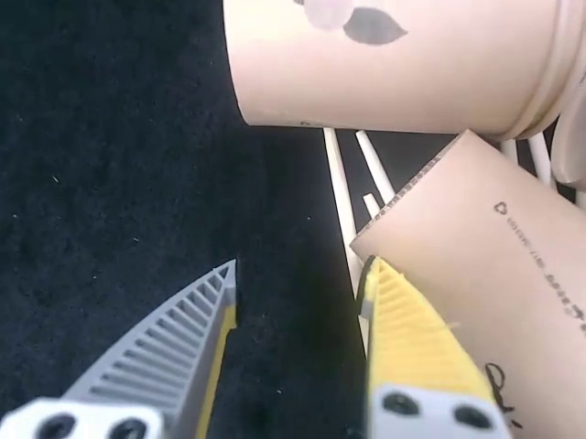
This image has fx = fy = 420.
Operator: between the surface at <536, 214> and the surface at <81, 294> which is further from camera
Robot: The surface at <81, 294>.
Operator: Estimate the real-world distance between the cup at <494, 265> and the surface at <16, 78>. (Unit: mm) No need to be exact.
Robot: 190 mm.
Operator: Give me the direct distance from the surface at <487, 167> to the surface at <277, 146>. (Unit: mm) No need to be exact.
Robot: 79 mm.
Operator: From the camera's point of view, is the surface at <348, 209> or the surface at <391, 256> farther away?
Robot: The surface at <348, 209>.
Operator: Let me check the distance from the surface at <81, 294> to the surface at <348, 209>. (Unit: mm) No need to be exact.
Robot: 111 mm.
